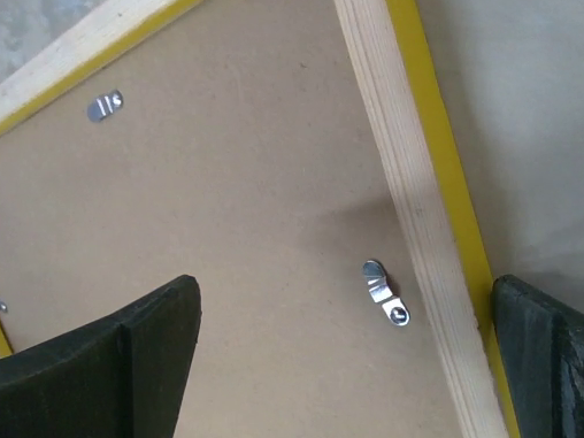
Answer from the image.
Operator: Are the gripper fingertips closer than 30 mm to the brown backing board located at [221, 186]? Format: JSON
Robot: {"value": false}
